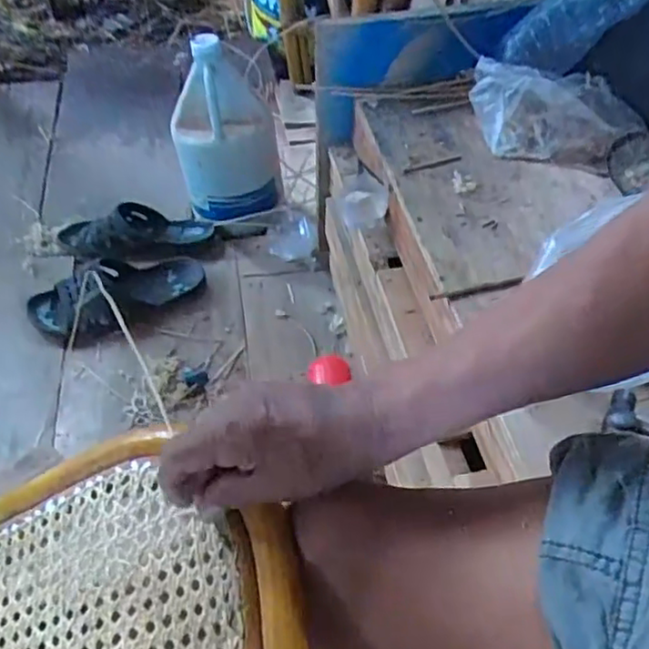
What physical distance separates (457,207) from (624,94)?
24.4 centimetres

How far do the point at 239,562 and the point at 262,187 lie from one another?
0.693 m

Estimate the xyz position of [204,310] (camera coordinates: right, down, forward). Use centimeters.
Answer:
(-17.1, -1.9, 92.3)

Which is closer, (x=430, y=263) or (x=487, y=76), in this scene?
(x=430, y=263)

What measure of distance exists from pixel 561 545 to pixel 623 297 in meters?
0.125

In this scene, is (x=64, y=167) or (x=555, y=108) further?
(x=64, y=167)

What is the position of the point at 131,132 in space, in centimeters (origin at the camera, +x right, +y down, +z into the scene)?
(-37.7, -37.6, 126.6)

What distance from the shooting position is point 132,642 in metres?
0.375

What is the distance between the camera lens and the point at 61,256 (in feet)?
3.257

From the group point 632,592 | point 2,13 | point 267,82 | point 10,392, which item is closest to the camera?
point 632,592

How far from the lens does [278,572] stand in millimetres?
358

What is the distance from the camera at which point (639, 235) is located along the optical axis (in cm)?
31.4

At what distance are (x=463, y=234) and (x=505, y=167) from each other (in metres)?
0.117

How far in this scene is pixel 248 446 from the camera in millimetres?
328

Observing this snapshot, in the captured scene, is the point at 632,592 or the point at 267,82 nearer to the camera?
the point at 632,592

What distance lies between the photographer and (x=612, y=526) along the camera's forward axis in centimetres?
31.7

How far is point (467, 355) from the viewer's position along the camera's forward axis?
1.124 ft

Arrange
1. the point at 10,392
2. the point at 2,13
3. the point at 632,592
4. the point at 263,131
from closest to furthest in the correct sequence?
the point at 632,592, the point at 10,392, the point at 263,131, the point at 2,13

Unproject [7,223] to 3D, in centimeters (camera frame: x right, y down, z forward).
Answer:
(-51.6, -16.5, 105.5)

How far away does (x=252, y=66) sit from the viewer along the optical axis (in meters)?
1.350

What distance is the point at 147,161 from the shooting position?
1.255 meters

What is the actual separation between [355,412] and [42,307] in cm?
70.8

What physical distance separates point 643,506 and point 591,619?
62 mm
